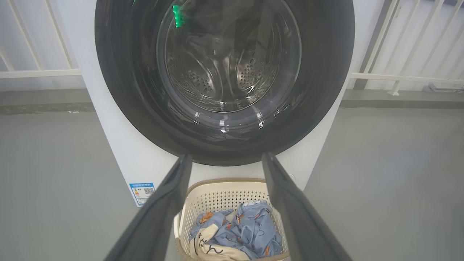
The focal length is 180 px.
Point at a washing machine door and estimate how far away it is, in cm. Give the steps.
Pixel: (119, 90)
Edge pixels: (105, 83), (343, 83)
Apparent span = 343 - 105 = 238 px
Actual span: about 46.6 cm
Distance from the camera = focal length * actual span / apparent span = 180 * 46.6 / 238 = 35.2 cm
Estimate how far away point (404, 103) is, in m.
1.322
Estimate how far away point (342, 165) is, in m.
0.806
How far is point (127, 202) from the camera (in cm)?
60.4
